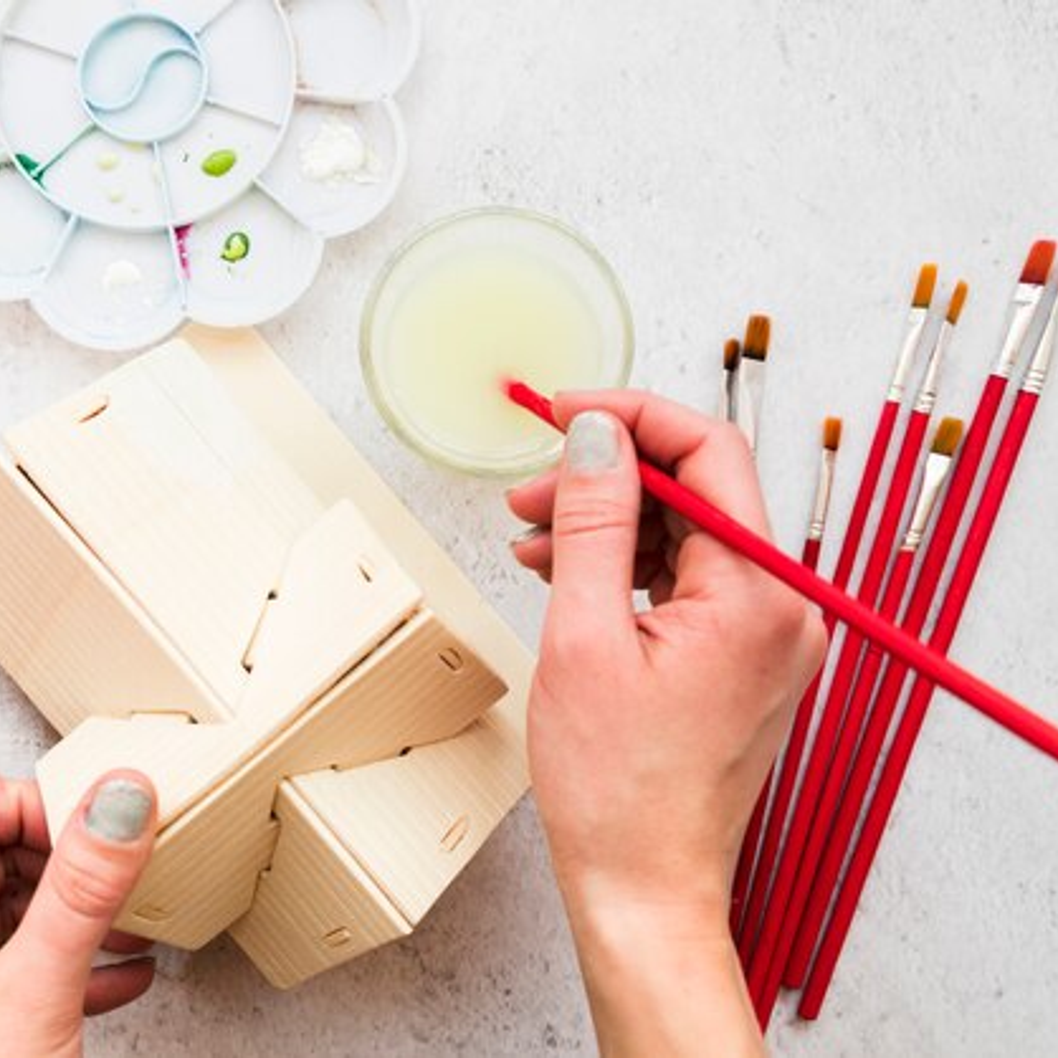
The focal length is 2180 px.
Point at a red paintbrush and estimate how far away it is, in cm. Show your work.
Location: (960, 585)
Edge pixels: (808, 1011), (1051, 244)
Span in pixels = √((1051 - 808)² + (1011 - 244)²) = 805 px
Real span ≈ 24.7 cm
Distance = focal length × real span / span in pixels = 2180 × 24.7 / 805 = 66.9 cm
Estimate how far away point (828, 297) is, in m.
0.69
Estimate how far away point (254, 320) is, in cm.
67.9
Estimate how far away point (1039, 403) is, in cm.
68.9
